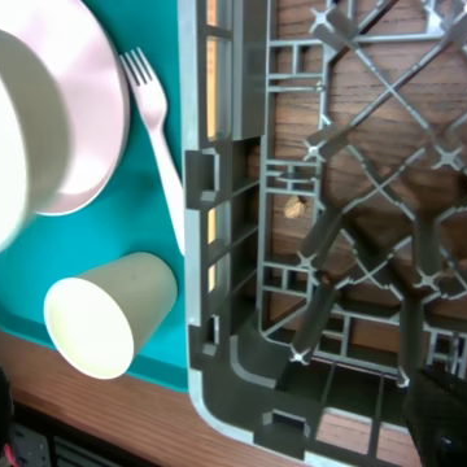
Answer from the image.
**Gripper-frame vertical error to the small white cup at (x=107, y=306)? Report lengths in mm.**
Down: 88 millimeters.

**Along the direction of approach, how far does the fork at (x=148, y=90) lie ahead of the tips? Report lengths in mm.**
245 millimeters.

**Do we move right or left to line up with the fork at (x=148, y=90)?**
Left.

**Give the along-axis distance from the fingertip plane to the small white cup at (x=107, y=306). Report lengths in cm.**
15.9 centimeters.

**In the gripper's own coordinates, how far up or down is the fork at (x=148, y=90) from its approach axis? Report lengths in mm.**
Up: 38 millimeters.

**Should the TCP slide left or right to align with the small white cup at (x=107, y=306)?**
Left.

